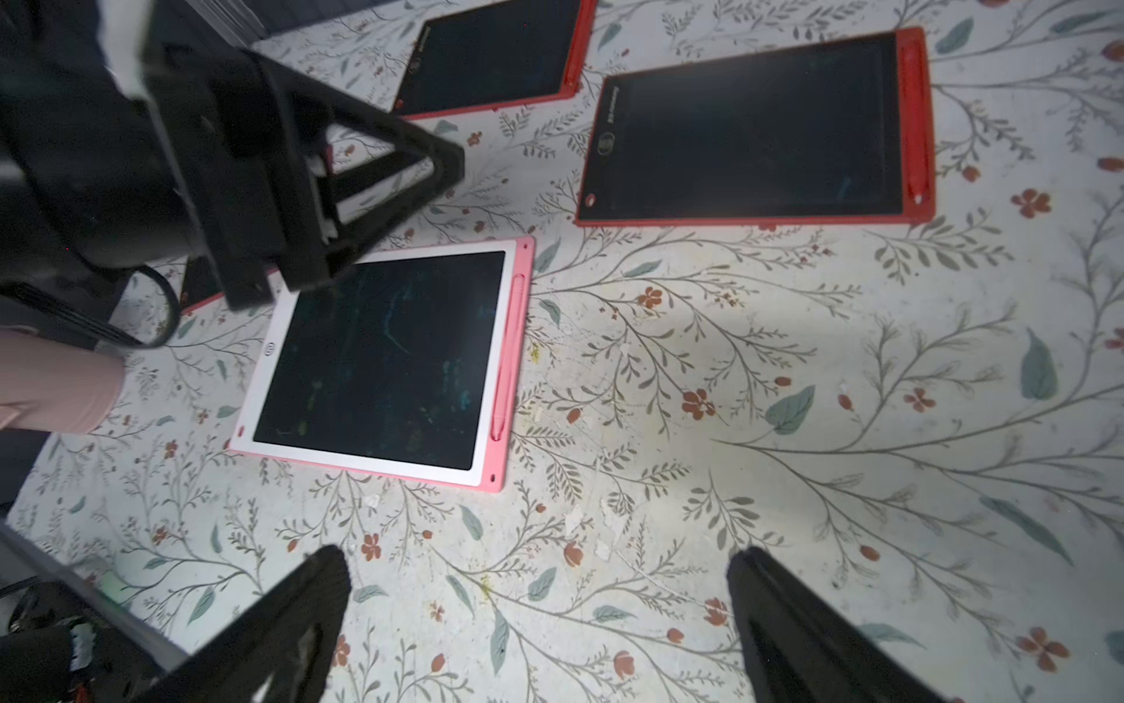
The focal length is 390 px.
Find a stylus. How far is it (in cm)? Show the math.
Pixel: (507, 359)
Endpoints: (498, 440), (521, 274)
Apparent span = sqrt((521 - 498)**2 + (440 - 274)**2) = 168 px
Physical span ~ 12.2 cm
Distance from the camera = focal length * physical span / apparent span = 390 * 12.2 / 168 = 28.3 cm
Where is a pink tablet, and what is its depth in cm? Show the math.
Pixel: (376, 359)
Endpoints: (366, 472), (393, 250)
Apparent span = sqrt((393 - 366)**2 + (472 - 250)**2) = 224 px
Physical span ~ 18.8 cm
Distance from the camera = focal length * physical span / apparent span = 390 * 18.8 / 224 = 32.7 cm
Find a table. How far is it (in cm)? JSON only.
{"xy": [790, 426], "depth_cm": 22.5}
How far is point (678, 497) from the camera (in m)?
0.23
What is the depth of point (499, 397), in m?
0.29
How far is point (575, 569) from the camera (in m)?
0.24
